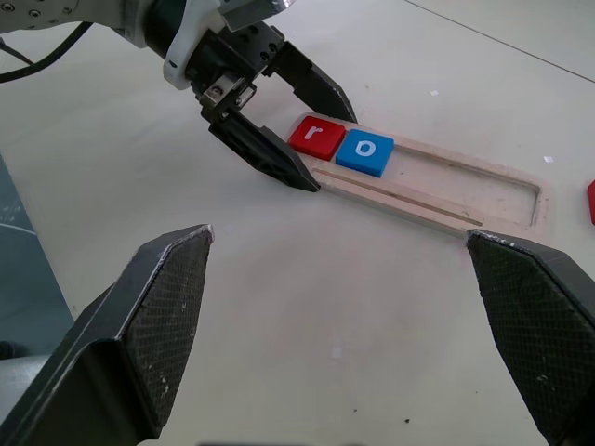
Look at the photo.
In reality, the blue block is 3.1 cm wide.
In this image, the depth of the wooden tray is roughly 22.6 cm.
